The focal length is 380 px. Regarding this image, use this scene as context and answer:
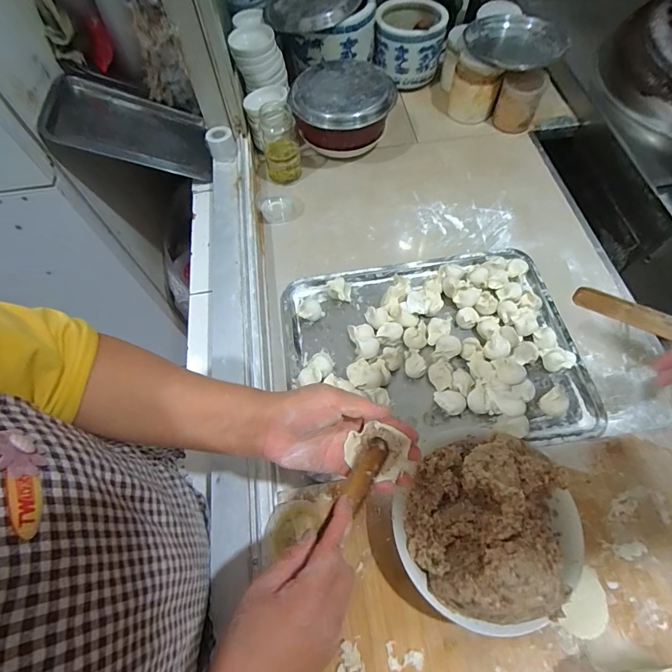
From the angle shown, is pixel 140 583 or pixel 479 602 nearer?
pixel 140 583

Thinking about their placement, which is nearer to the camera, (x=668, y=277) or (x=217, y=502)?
(x=217, y=502)

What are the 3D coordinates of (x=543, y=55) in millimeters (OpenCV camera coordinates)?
(427, -575, 787)

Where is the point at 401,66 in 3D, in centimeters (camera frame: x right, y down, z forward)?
(14.5, -60.1, 85.5)

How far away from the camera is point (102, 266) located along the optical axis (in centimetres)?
87.3

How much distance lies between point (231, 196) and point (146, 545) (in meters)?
0.579

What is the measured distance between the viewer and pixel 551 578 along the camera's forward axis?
1.111 ft

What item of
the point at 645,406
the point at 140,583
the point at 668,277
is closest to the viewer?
the point at 140,583

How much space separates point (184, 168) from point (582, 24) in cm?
125.9

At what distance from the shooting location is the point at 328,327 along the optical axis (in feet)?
2.063

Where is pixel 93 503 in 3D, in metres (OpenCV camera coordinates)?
(-0.161, 0.112, 0.256)

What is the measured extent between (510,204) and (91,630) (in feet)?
2.690

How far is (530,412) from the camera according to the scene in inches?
21.89

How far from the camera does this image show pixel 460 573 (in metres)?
0.363

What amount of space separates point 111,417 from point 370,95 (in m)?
0.681

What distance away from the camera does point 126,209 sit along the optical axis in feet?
3.535

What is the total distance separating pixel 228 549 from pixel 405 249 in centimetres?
54.2

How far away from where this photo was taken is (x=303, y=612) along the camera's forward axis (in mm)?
270

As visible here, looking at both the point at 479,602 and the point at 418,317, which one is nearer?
the point at 479,602

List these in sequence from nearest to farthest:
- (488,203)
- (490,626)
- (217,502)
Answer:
(490,626)
(217,502)
(488,203)

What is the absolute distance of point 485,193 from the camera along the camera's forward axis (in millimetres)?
757

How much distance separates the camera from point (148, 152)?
74.5 centimetres

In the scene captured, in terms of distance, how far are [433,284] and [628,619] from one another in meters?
0.474
